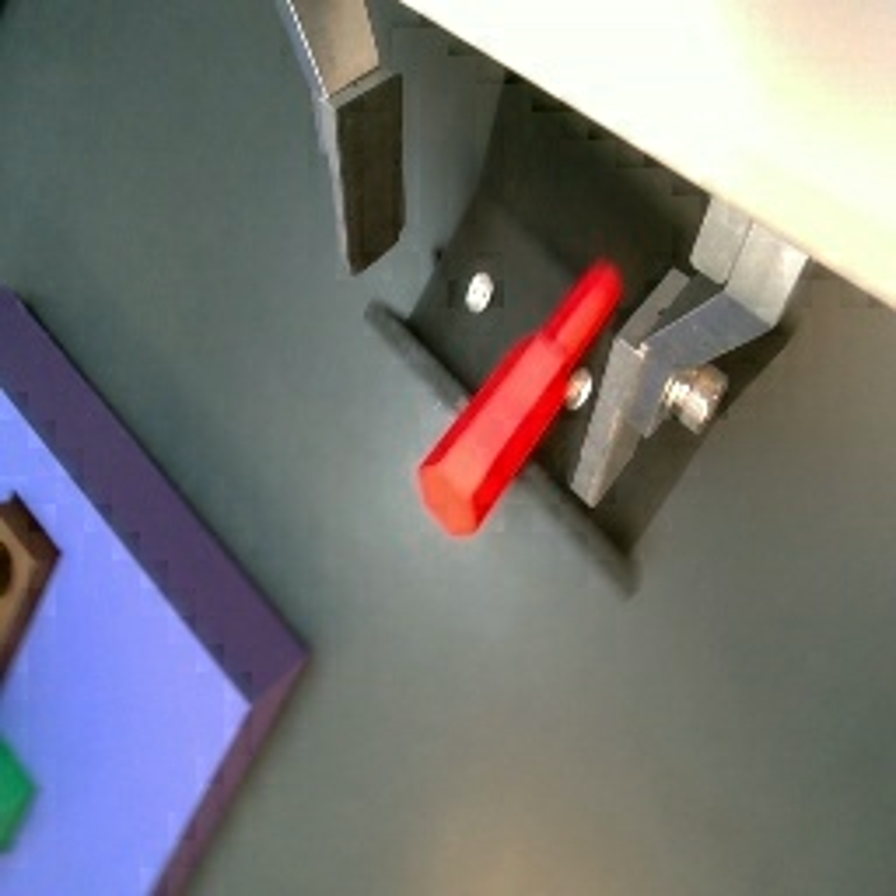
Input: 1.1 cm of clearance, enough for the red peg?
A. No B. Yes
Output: A.
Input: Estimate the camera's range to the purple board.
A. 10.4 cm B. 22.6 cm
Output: B.
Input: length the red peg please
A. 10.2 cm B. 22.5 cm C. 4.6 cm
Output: A.
